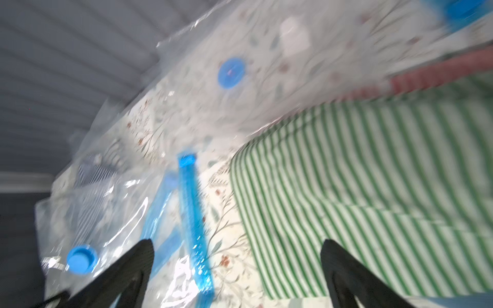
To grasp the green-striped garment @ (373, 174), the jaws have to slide right.
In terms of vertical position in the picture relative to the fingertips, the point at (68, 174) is further up.
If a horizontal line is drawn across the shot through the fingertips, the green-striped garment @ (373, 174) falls above it.
